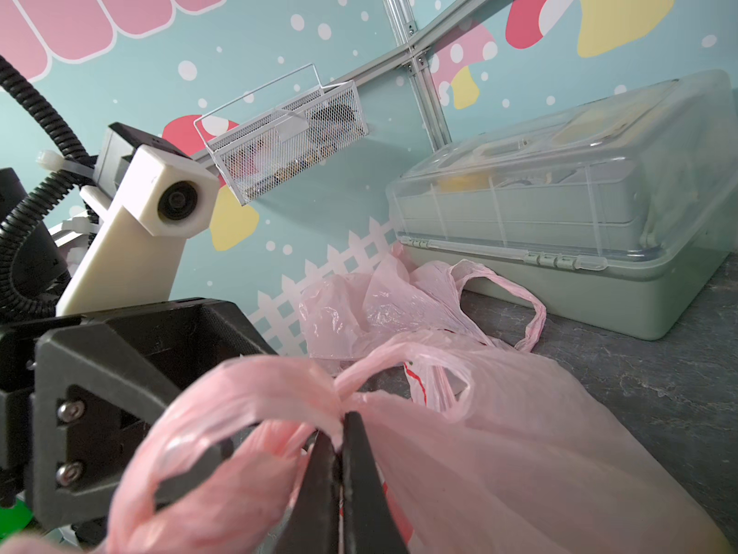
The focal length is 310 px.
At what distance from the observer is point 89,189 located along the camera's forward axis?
0.419 ft

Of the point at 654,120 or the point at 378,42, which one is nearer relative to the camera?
the point at 654,120

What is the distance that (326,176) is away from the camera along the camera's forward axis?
0.665 metres

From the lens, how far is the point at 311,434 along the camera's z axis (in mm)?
90

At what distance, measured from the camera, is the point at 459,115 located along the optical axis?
713 millimetres

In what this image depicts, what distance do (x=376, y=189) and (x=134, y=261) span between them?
0.635m

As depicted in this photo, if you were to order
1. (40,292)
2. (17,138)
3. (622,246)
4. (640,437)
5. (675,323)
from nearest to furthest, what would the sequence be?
(40,292), (640,437), (622,246), (675,323), (17,138)

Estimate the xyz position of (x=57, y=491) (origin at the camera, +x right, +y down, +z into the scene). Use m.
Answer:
(-0.113, 0.072, 0.102)

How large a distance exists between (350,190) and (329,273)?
0.183m

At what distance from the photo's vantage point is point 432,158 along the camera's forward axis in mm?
609

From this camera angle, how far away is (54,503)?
0.103m

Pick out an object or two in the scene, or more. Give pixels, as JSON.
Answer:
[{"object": "twisted handles", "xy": [276, 383]}]

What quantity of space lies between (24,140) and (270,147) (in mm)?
388

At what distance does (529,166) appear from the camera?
376 millimetres

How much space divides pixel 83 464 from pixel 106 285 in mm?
68

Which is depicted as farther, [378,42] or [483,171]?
[378,42]

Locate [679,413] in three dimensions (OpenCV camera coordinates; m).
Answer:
(0.281, 0.116, 0.318)

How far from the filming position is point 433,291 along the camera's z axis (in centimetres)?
53.0
